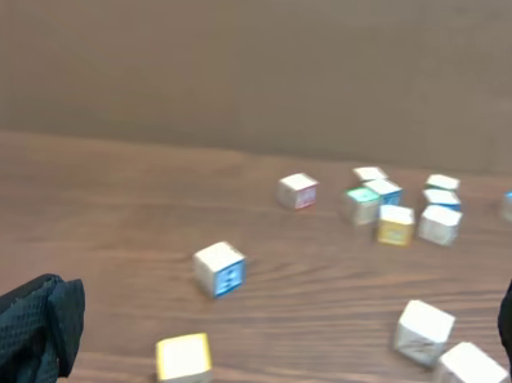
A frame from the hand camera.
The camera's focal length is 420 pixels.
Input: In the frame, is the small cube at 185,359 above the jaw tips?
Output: no
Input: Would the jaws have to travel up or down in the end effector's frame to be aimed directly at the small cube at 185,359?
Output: down
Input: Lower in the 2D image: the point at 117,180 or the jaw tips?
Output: the jaw tips
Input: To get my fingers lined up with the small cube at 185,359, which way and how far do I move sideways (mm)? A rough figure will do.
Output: left by 58
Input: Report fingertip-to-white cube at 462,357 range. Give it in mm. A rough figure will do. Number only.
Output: 255
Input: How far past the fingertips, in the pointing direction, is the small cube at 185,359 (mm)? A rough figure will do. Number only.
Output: 110
